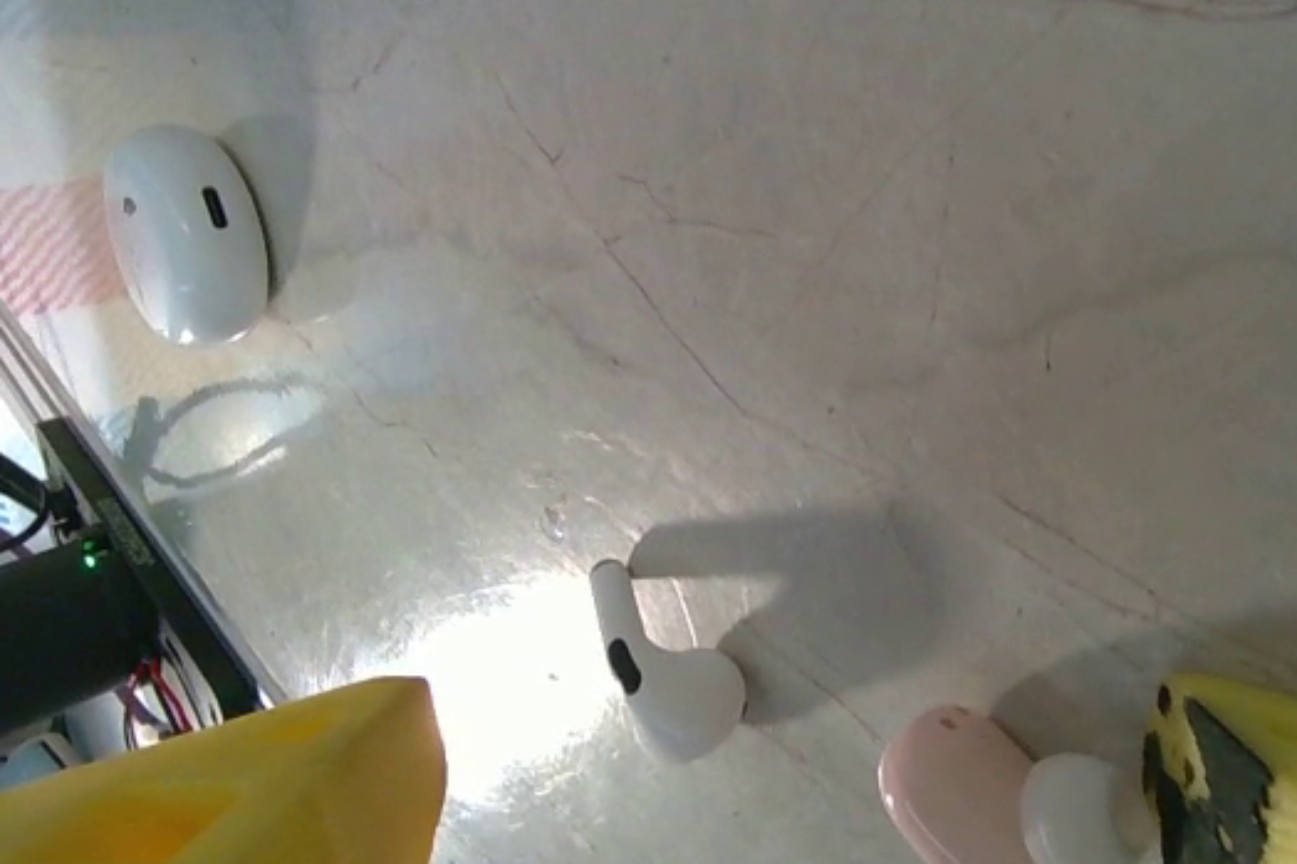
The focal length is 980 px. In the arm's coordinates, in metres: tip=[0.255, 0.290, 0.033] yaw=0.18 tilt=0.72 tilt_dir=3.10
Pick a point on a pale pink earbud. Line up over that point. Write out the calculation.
Pale pink earbud: pixel (966, 805)
Where the gripper would land: (931, 623)
Error right in the picture: about 0.013 m
Error up in the picture: about -0.009 m
Picture right, in the arm's axes = (cos(yaw), sin(yaw)) = (cos(0.18), sin(0.18)) = (0.984, 0.179)
Picture up, in the arm's axes = (-sin(yaw), cos(yaw)) = (-0.179, 0.984)
Move = error right * picture right + error up * picture up = 0.013 * (0.984, 0.179) + (-0.009) * (-0.179, 0.984) = (0.014, -0.007) m
Goal = tip + move = (0.255, 0.290) + (0.014, -0.007) = (0.269, 0.283) m
Length of the move = sqrt(0.014^2 + (-0.007)^2) = 0.016 m
Already lined up (within 0.02 m)? 0.016 < 0.02, so yes
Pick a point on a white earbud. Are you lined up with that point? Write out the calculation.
White earbud: pixel (659, 667)
Where the gripper would land: (931, 623)
Error right in the picture: about -0.036 m
Error up in the picture: about -0.017 m
Picture right, in the arm's axes = (cos(yaw), sin(yaw)) = (cos(0.18), sin(0.18)) = (0.984, 0.179)
Picture up, in the arm's axes = (-sin(yaw), cos(yaw)) = (-0.179, 0.984)
Move = error right * picture right + error up * picture up = -0.036 * (0.984, 0.179) + (-0.017) * (-0.179, 0.984) = (-0.032, -0.023) m
Goal = tip + move = (0.255, 0.290) + (-0.032, -0.023) = (0.223, 0.267) m
Length of the move = sqrt((-0.032)^2 + (-0.023)^2) = 0.039 m
Lined up (within 0.02 m)? 0.039 >= 0.02, so no
